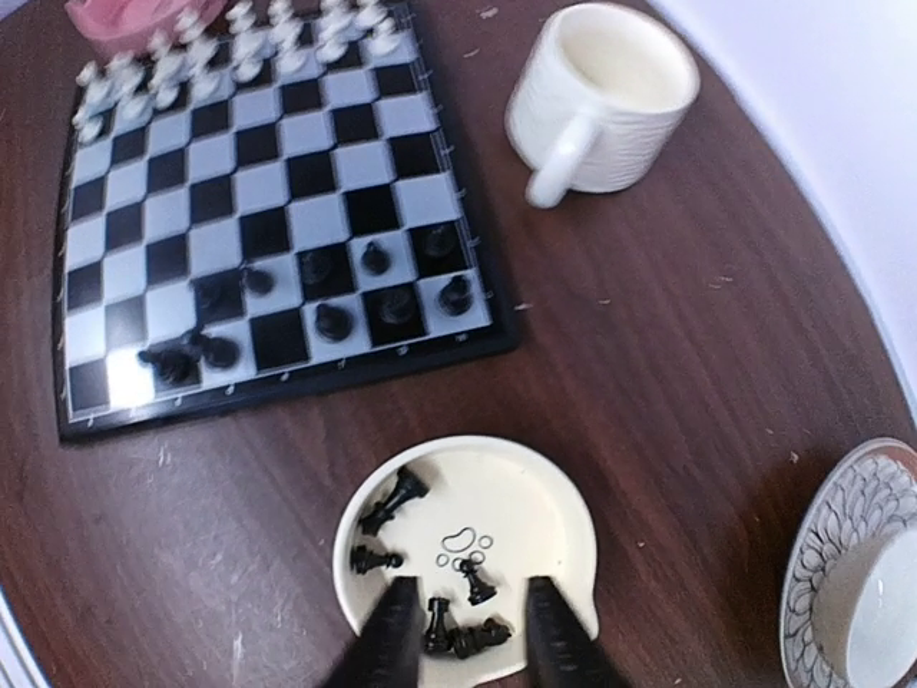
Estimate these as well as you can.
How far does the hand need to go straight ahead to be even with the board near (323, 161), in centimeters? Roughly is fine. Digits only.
23
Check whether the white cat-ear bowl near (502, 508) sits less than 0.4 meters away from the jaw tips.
yes
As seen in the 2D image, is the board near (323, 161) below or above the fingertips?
above
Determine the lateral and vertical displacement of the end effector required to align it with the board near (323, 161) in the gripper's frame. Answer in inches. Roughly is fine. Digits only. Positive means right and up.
(-3, 3)
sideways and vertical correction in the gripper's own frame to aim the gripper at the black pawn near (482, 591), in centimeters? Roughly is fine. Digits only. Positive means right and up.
(1, -12)
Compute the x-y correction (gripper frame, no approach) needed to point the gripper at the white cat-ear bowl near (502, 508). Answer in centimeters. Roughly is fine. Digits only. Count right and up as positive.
(2, -9)
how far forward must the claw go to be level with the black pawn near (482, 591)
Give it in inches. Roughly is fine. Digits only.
4
